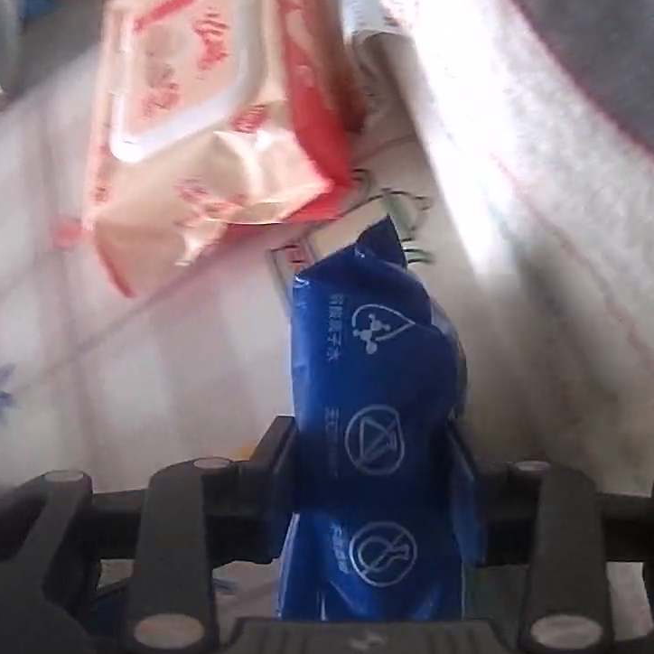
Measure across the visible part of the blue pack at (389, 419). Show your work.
Actual span ~ 2.9 cm
Edge pixels: (296, 419), (449, 420)
Span in pixels = sqrt((449 - 296)**2 + (420 - 419)**2) = 153 px
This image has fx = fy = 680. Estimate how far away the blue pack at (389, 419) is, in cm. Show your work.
Distance from the camera = focal length * actual span / span in pixels = 680 * 2.9 / 153 = 12.9 cm
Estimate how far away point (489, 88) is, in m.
0.182
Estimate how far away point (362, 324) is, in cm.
13.0
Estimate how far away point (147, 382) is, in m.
0.279
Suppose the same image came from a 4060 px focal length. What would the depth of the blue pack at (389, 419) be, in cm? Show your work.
Distance from the camera = focal length * actual span / span in pixels = 4060 * 2.9 / 153 = 77.0 cm
